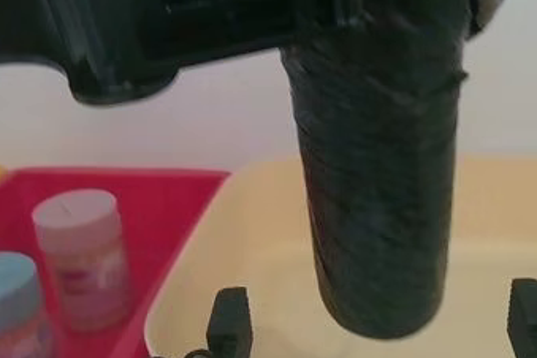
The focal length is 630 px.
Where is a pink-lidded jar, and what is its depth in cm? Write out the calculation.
Position in the image: (76, 224)
Edges: (70, 193), (102, 329)
Span in the image = √((102 − 70)² + (329 − 193)²) = 140 px
True span ≈ 9.0 cm
Depth = focal length × true span / span in the image = 630 × 9.0 / 140 = 40.5 cm
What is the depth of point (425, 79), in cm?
15.0
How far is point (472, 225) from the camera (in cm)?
49.2
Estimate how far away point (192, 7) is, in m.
0.117
